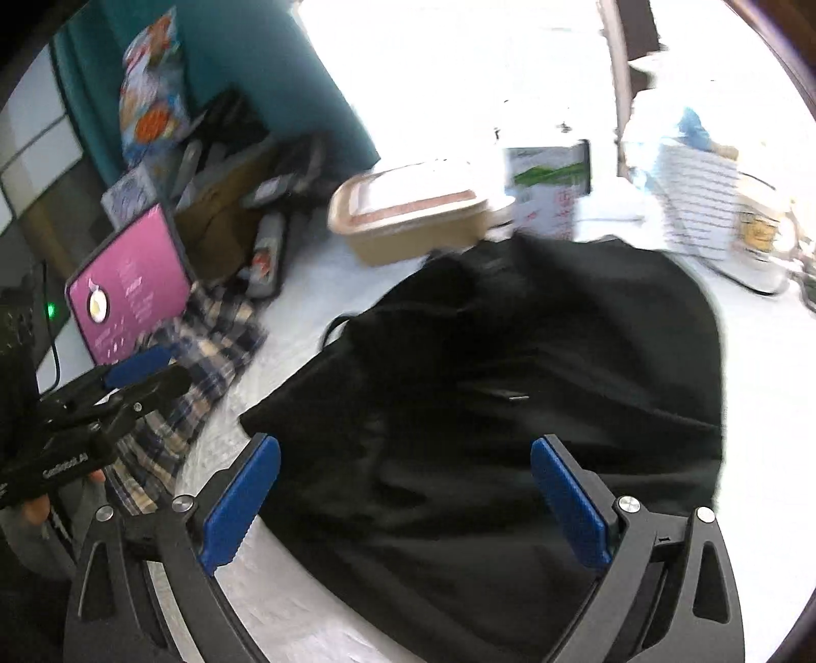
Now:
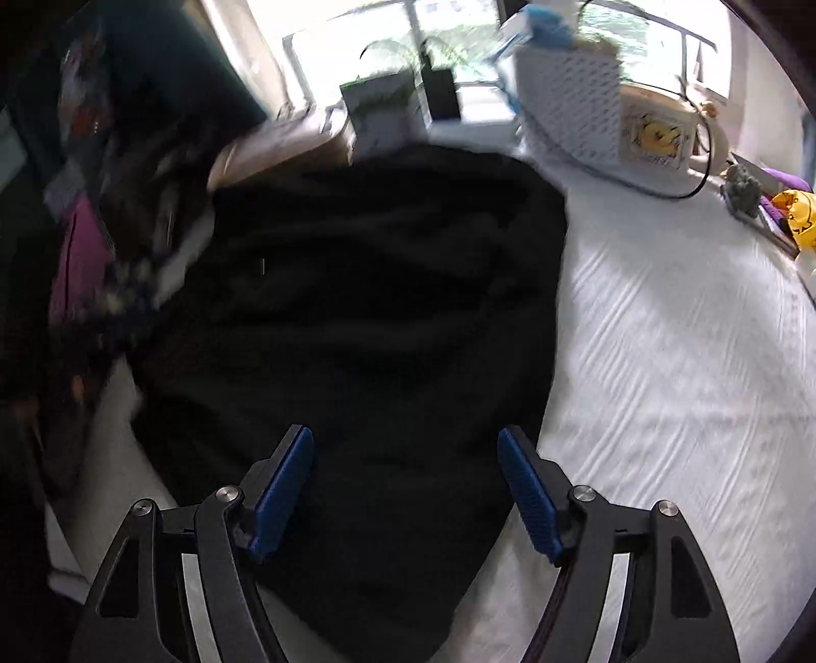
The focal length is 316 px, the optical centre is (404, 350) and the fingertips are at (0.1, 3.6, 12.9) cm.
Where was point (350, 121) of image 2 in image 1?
[511, 188]
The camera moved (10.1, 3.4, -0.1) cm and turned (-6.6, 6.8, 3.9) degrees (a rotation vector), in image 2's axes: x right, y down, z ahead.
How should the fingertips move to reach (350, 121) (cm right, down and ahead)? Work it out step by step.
Match in image 1: (511, 188)
Lens distortion: too large to triangulate
Estimated depth ~ 22.2 cm
Right of the camera ~ -4.8 cm
Down from the camera ~ -20.2 cm
Offset = (right, down, depth) - fingertips = (-4.8, -20.2, 22.2) - (0.1, 3.6, 12.9) = (-4.9, -23.8, 9.3) cm
Between the fingers? no
